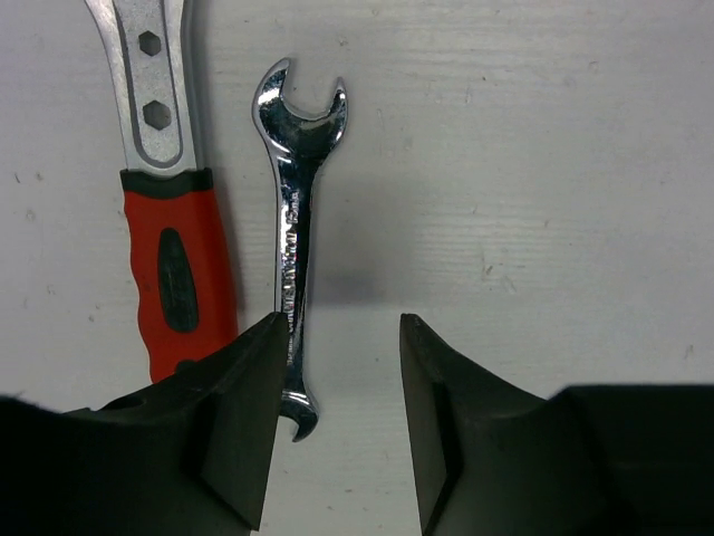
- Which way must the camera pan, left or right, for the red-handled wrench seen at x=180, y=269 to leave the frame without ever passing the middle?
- Right.
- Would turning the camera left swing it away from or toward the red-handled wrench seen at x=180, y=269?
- Toward.
